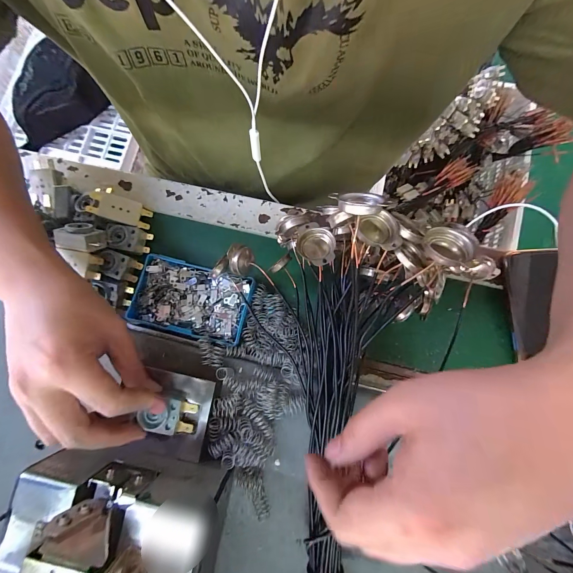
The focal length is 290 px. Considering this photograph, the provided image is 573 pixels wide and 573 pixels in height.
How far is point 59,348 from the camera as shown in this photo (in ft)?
0.579

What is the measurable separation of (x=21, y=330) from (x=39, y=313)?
0.045 feet

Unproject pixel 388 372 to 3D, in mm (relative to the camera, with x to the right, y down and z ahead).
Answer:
(103, 87, 289)

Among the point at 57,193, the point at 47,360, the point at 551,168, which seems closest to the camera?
the point at 47,360

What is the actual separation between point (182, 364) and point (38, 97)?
610 mm

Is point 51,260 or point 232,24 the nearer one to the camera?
point 232,24

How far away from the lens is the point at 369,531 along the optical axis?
126mm

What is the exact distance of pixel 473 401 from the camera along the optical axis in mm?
121

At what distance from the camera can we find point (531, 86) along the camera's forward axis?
0.210m

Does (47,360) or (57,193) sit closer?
(47,360)

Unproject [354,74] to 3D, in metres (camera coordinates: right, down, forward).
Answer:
(0.048, -0.149, 0.203)

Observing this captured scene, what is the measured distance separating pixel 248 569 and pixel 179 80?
0.419 m

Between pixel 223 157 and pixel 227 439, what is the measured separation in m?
0.282

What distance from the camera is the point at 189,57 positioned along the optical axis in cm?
22.4

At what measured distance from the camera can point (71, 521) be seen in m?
0.169

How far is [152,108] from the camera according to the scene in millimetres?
275

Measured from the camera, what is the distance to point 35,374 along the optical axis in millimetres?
174

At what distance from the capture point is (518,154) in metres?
0.727

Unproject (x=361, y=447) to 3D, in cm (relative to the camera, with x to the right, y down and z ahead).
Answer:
(4.1, 8.7, 15.5)

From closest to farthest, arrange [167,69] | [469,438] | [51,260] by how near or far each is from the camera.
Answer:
[469,438]
[51,260]
[167,69]

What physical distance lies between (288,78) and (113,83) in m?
0.171

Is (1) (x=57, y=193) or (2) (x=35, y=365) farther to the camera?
(1) (x=57, y=193)

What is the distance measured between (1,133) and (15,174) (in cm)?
3.6
